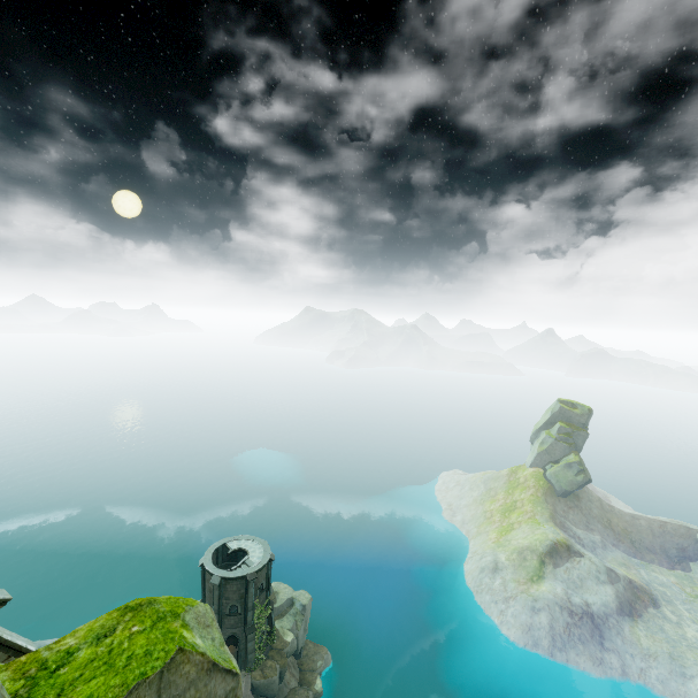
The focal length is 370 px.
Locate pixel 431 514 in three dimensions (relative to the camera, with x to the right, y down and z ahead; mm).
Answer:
(17759, 36452, 79434)

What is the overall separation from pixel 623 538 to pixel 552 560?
2104 cm

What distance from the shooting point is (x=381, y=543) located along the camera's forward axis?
76.9m

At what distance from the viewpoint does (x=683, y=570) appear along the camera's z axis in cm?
5988

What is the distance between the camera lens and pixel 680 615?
50.2 meters

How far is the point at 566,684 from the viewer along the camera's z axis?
4305 cm

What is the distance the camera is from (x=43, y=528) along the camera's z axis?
77066 millimetres

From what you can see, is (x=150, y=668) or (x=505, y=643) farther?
(x=505, y=643)

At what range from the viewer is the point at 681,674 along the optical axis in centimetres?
4241

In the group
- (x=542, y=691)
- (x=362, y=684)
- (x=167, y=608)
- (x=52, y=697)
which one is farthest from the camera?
(x=362, y=684)

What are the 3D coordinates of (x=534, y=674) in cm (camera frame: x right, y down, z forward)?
(2227, 3965, 4439)

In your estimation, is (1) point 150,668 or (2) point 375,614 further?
(2) point 375,614

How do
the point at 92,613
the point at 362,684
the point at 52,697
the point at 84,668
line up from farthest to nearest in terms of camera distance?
the point at 92,613, the point at 362,684, the point at 84,668, the point at 52,697

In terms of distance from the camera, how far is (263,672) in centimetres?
3544

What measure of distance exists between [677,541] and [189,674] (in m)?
89.0

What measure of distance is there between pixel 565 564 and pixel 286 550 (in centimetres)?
5044

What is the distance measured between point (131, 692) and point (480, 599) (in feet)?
212

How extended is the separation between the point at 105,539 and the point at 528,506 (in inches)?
3372

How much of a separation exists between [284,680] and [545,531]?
44.1 m

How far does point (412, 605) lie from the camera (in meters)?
58.2

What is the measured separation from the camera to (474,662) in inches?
1829

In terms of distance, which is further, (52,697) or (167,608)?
(167,608)

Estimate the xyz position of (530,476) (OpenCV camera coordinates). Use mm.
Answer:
(35428, 25592, 72463)
